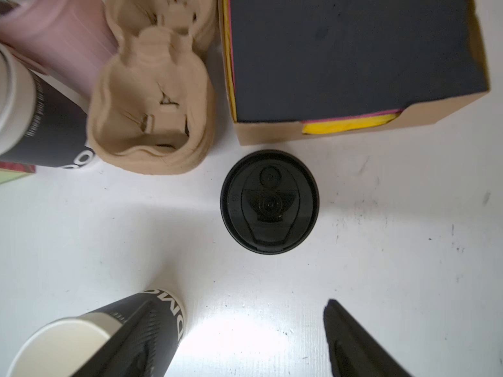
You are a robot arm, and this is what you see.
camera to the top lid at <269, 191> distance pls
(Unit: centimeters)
approximately 19 cm

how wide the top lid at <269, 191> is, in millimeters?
approximately 85 mm

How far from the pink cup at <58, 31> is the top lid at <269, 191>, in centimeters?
approximately 21 cm

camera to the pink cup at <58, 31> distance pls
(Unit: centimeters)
approximately 18 cm

